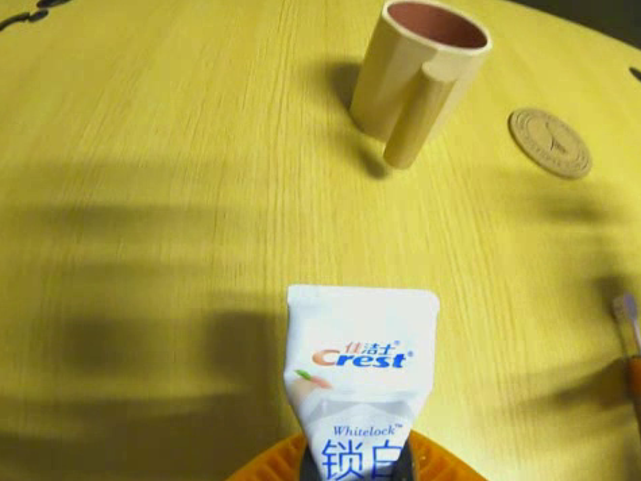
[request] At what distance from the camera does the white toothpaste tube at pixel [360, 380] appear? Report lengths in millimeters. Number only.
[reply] 119
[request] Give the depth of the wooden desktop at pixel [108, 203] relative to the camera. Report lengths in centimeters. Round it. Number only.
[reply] 26
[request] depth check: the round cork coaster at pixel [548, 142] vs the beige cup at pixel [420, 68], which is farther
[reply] round cork coaster
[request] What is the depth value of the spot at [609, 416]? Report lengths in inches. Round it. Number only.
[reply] 9
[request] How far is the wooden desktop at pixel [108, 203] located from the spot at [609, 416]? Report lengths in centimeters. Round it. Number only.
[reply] 38
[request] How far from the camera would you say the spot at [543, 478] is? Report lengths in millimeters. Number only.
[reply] 203
